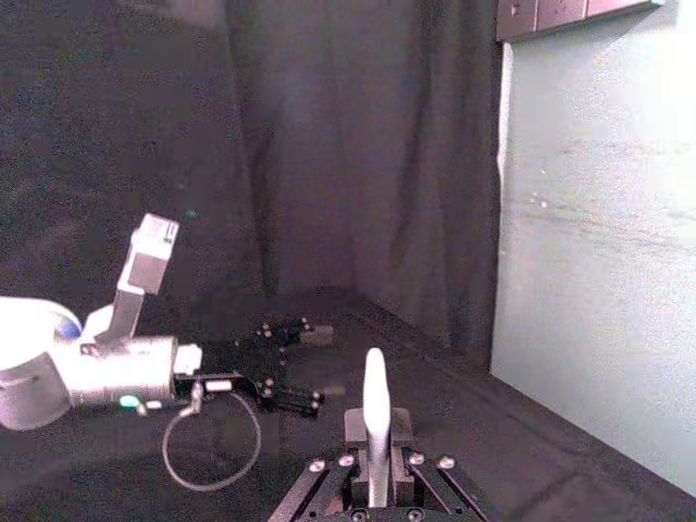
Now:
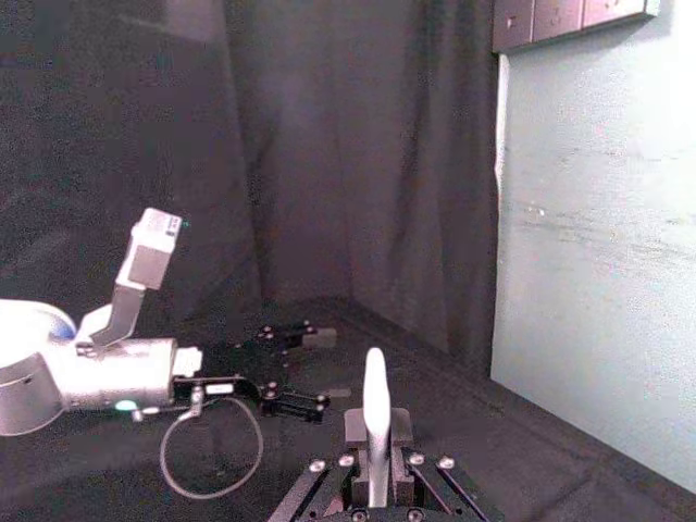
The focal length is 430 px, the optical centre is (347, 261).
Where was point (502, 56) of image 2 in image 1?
[506, 44]
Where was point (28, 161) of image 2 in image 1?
[32, 156]
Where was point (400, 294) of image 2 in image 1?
[402, 285]
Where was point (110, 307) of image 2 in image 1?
[112, 308]
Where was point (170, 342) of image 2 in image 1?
[170, 340]
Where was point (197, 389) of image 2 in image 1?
[197, 387]
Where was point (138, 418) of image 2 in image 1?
[142, 411]
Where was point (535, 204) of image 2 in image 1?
[537, 196]
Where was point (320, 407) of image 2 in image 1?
[317, 404]
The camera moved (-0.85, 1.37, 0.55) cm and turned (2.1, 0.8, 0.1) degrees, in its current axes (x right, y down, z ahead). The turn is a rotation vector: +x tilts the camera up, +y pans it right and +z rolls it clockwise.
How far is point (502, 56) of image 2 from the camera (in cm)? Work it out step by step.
In image 1: (506, 44)
Lens distortion: small
With the camera's turn undone = (506, 44) rotated by (-2.1, -0.8, -0.1) degrees = (496, 64)
Disparity in y = 64 - 56 = 8 px, too small to triangulate
Estimated depth ≈ 73.9 cm
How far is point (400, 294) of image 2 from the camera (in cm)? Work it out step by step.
In image 1: (402, 285)
Lens distortion: small
With the camera's turn undone = (402, 285) rotated by (-2.1, -0.8, -0.1) degrees = (396, 301)
Disparity in y = 301 - 294 = 7 px, too small to triangulate
Estimated depth ≈ 84.8 cm
